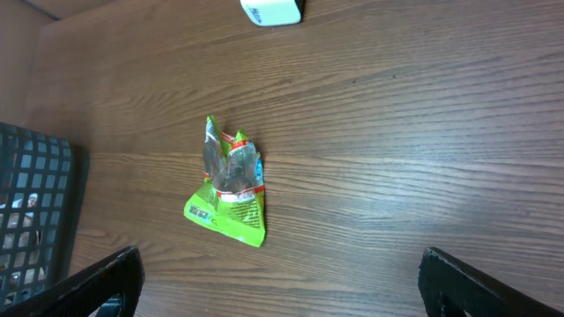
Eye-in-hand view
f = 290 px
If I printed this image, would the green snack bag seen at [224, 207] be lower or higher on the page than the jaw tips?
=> The green snack bag seen at [224, 207] is higher in the image.
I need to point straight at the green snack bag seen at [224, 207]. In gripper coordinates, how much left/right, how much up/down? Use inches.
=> It's 3.2 in left and 6.5 in down in the gripper's frame.
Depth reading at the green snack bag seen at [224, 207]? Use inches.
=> Somewhere near 16.1 in.
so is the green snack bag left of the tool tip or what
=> Yep
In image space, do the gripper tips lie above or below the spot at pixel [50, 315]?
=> In the shot, the gripper tips are above the spot at pixel [50, 315].
